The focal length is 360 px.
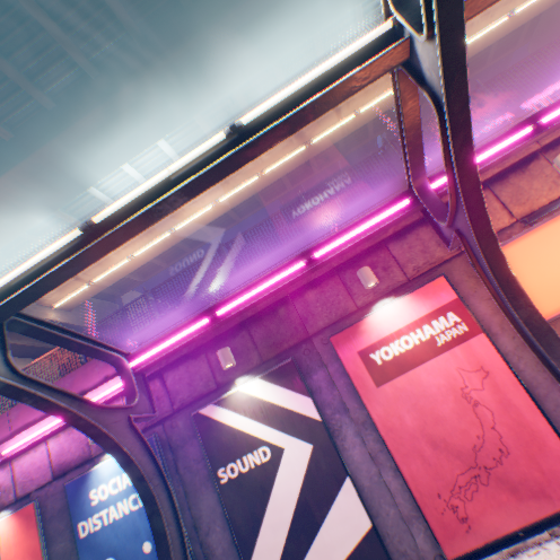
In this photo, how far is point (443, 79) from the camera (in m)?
3.99

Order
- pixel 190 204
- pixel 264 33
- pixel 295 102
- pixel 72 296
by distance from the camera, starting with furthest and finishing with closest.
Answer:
pixel 72 296, pixel 190 204, pixel 264 33, pixel 295 102

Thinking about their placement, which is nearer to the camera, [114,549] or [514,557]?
[514,557]

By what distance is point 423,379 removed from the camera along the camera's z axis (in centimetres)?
679

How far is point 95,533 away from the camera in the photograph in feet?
26.2

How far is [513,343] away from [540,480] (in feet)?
7.52

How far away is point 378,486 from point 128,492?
18.0ft

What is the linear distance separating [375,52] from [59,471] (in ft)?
35.7

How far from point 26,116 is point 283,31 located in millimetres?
8698

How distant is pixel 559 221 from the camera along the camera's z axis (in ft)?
22.0

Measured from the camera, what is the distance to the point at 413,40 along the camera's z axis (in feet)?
14.0

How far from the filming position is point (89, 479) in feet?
27.6

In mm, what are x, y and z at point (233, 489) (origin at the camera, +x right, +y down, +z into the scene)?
(-950, 4309, 7328)

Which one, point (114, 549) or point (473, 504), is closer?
point (473, 504)

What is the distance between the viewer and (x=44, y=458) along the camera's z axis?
29.8 ft

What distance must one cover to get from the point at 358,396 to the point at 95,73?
39.7ft

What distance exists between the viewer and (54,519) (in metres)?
8.56

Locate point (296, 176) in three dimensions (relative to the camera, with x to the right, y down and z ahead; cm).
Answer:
(98, -592, 2094)

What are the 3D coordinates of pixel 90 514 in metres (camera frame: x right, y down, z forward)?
(-4.27, 5.32, 8.16)

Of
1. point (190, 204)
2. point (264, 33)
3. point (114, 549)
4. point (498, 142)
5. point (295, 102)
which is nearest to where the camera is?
point (295, 102)

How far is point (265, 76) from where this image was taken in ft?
46.9

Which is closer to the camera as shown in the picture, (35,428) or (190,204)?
(35,428)

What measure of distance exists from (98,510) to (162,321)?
4445mm
